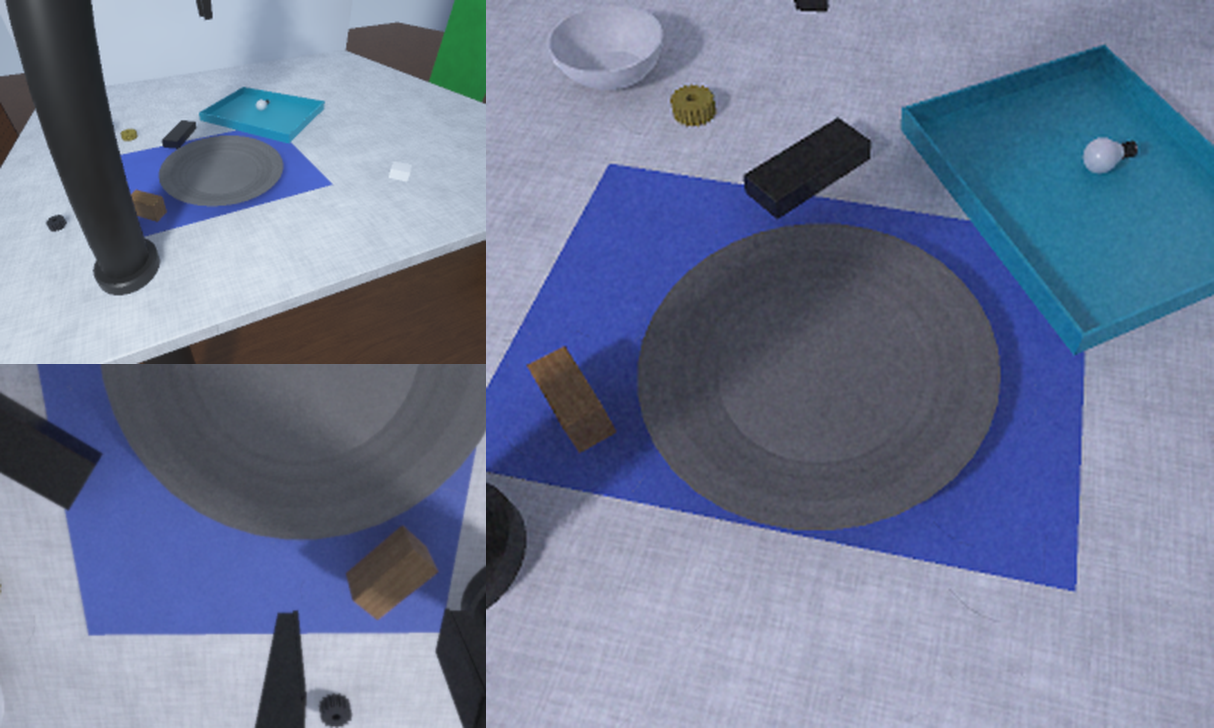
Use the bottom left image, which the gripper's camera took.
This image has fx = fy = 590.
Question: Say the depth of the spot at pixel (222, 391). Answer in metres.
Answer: The spot at pixel (222, 391) sits about 0.383 m away.

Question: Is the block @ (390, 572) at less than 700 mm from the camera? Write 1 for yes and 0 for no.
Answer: 1

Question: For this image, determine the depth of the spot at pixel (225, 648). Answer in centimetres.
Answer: The depth is 49.9 cm.

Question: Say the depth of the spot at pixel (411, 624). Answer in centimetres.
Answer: It's roughly 48.1 cm from the lens.

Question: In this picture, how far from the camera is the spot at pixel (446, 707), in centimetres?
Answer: 53.0 cm.

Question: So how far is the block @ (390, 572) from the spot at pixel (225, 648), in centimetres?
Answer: Approximately 16.2 cm.

